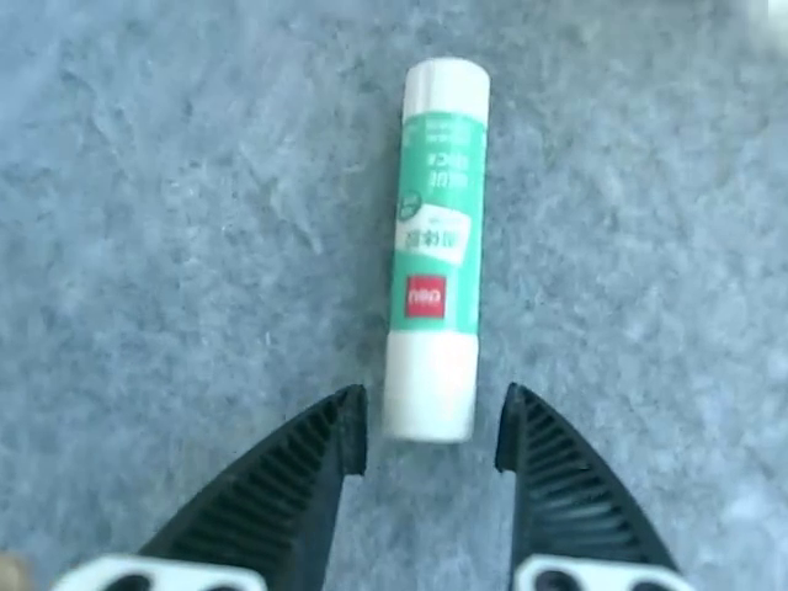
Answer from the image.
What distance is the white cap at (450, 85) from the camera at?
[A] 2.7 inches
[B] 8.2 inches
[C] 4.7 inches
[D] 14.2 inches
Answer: C
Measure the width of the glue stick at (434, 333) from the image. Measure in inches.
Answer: 0.7 inches.
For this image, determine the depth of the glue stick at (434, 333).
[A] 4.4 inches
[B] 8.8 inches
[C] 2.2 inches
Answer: A
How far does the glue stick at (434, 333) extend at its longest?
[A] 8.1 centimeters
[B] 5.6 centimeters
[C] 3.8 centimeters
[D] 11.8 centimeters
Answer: A
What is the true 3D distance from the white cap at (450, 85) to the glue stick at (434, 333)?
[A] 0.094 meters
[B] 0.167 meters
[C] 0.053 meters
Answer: C
